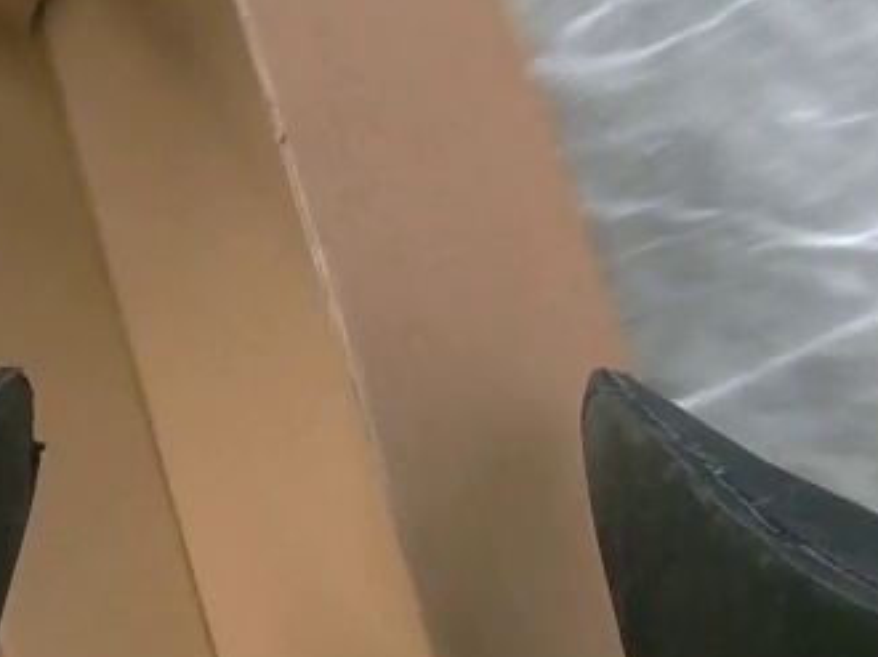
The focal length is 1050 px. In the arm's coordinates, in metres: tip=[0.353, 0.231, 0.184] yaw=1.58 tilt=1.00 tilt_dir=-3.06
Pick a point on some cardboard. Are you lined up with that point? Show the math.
Cardboard: pixel (176, 131)
Spot straight below the gripper: (389, 396)
Gap right in the image ≈ -0.054 m
Gap up in the image ≈ 0.071 m
Image right, in the arm's axes = (cos(yaw), sin(yaw)) = (cos(1.58), sin(1.58)) = (-0.009, 1.000)
Image up, in the arm's axes = (-sin(yaw), cos(yaw)) = (-1.000, -0.009)
Move = gap right × image right + gap up × image up = -0.054 × (-0.009, 1.000) + 0.071 × (-1.000, -0.009) = (-0.071, -0.055) m
Target = tip + move = (0.353, 0.231) + (-0.071, -0.055) = (0.282, 0.176) m
Distance to move = √((-0.071)² + (-0.055)²) = 0.090 m
Lined up (within 0.02 m)? 0.090 ≥ 0.02, so no
